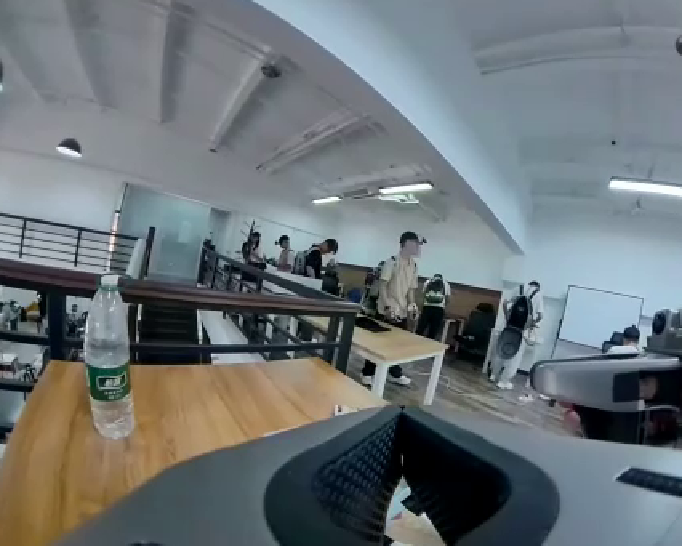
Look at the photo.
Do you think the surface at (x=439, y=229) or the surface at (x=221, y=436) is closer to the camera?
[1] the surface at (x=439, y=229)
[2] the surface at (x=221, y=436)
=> 2
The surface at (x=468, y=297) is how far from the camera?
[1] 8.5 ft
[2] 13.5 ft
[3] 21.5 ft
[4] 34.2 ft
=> 2
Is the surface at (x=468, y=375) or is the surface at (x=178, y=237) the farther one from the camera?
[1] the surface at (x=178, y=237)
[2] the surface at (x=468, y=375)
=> 1
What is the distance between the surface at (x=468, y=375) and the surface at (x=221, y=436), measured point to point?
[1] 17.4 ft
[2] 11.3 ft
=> 2
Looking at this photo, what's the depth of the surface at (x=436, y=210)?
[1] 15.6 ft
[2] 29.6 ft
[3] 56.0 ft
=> 1
